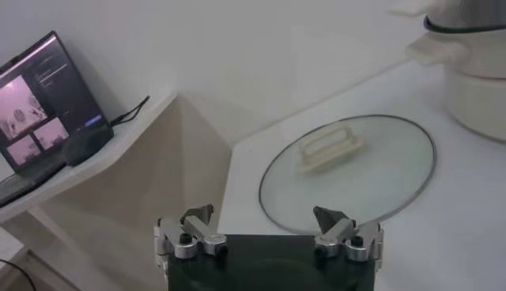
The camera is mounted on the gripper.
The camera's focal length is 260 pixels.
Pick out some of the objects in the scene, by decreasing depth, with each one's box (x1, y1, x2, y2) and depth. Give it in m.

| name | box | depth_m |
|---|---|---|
| black laptop | [0, 32, 109, 206] | 0.661 |
| black computer mouse | [62, 125, 114, 167] | 0.451 |
| glass pot lid | [259, 115, 436, 234] | 0.387 |
| white electric pot | [406, 30, 506, 141] | 0.285 |

